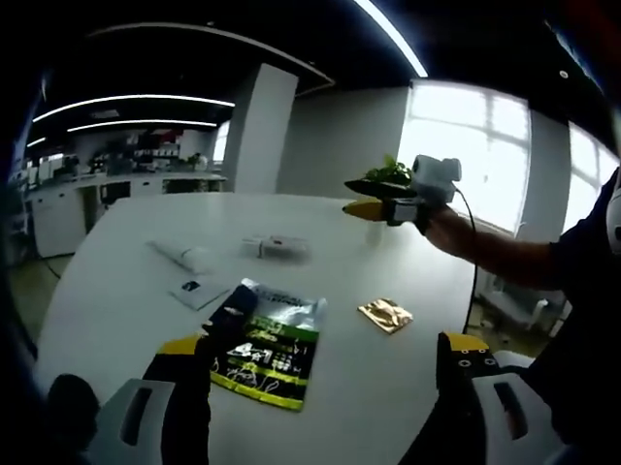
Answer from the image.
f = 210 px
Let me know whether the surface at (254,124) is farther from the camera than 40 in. yes
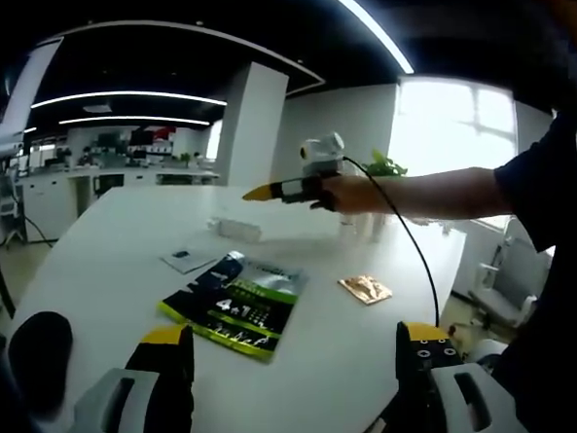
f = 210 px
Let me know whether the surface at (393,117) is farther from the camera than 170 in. no
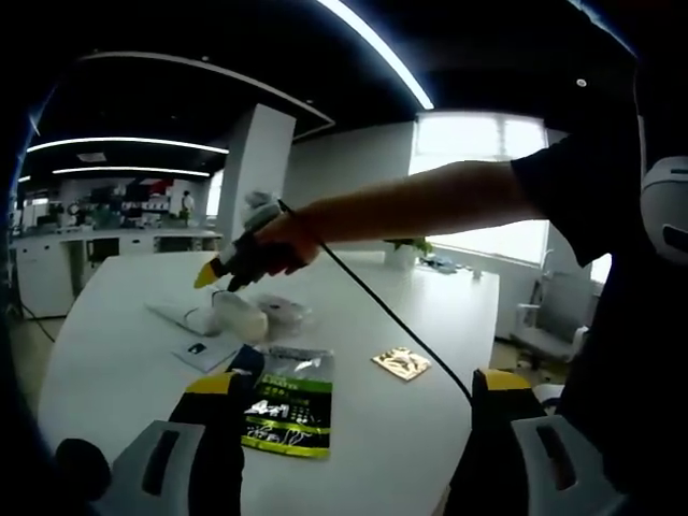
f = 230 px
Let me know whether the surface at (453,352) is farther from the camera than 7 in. yes
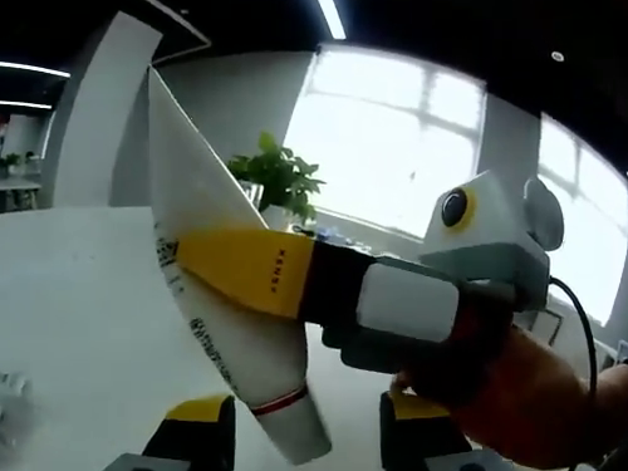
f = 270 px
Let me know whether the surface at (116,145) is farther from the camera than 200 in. no
